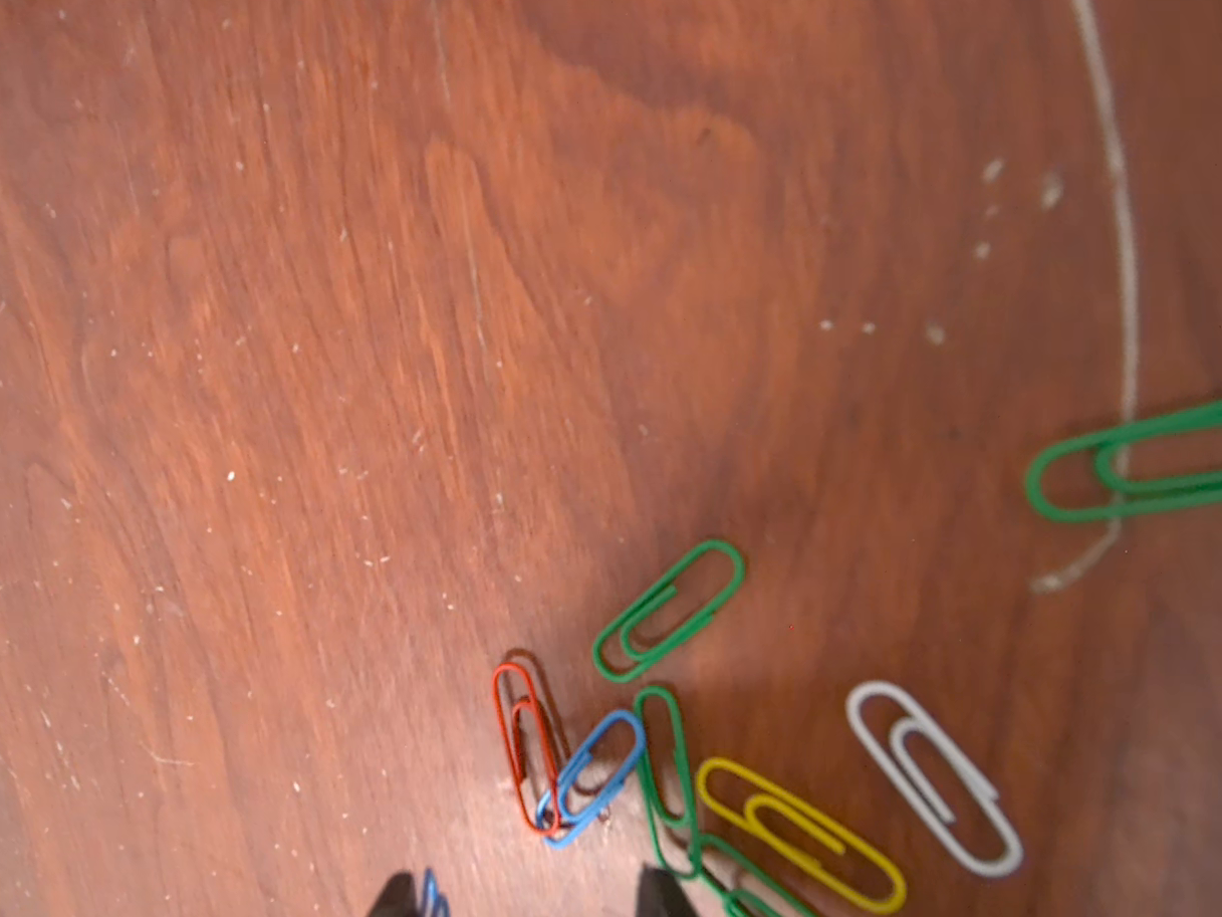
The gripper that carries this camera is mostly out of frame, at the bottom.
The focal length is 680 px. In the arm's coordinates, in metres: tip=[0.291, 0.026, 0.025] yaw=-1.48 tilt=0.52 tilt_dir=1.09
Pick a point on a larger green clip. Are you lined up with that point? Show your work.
Larger green clip: pixel (1213, 455)
Going straight down, the gripper lands at: (588, 839)
Gap right in the picture ~ 0.068 m
Gap up in the picture ~ 0.062 m
Picture right, in the arm's axes = (cos(yaw), sin(yaw)) = (cos(-1.48), sin(-1.48)) = (0.091, -0.996)
Picture up, in the arm's axes = (-sin(yaw), cos(yaw)) = (0.996, 0.091)
Move = gap right * picture right + gap up * picture up = 0.068 * (0.091, -0.996) + 0.062 * (0.996, 0.091) = (0.068, -0.062) m
Target = tip + move = (0.291, 0.026) + (0.068, -0.062) = (0.359, -0.036) m
Length of the move = sqrt(0.068**2 + (-0.062)**2) = 0.092 m
Lined up (within 0.02 m)? 0.092 >= 0.02, so no
